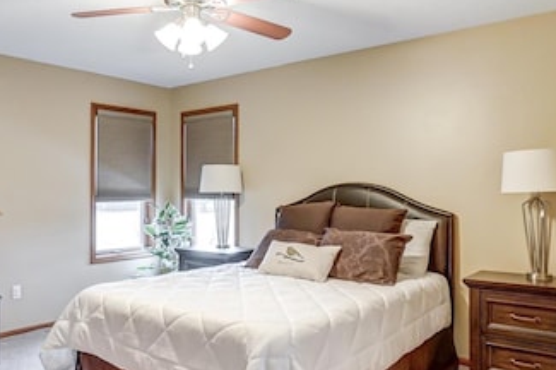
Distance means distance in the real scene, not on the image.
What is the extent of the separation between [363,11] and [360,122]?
1.12 metres

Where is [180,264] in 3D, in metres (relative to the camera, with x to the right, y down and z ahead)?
(-0.98, 0.80, 4.97)

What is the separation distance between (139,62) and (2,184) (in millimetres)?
1668

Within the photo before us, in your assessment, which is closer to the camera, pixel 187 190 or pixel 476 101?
pixel 476 101

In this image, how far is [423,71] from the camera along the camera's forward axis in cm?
420

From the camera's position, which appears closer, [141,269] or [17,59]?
[17,59]

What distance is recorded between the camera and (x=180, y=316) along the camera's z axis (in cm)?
246

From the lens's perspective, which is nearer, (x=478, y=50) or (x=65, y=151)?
(x=478, y=50)

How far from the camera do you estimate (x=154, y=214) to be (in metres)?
5.70

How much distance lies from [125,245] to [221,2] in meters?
3.51

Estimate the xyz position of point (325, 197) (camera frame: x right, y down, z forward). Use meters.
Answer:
(0.41, 0.12, 4.59)

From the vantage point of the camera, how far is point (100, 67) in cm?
494

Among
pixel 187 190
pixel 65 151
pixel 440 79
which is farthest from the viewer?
pixel 187 190

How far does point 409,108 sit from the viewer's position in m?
4.26

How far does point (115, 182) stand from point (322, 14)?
2879 millimetres

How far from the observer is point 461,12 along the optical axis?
12.1 ft

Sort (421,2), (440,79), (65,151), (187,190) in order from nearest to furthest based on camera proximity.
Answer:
(421,2), (440,79), (65,151), (187,190)

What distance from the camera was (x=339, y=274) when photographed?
354 cm

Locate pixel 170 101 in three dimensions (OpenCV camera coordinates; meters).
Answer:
(-1.28, -0.96, 5.94)

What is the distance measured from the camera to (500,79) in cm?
388

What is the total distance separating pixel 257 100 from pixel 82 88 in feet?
5.75

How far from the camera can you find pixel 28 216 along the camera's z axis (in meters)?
4.55

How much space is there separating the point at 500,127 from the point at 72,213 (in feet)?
12.6
